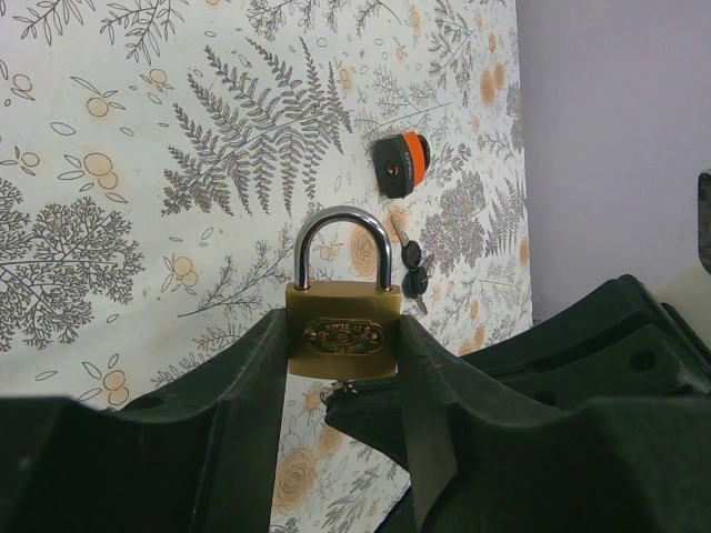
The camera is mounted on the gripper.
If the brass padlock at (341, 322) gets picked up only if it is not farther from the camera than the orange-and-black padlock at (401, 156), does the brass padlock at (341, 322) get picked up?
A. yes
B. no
A
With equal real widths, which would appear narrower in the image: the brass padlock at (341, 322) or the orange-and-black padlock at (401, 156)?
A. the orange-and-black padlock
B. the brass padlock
A
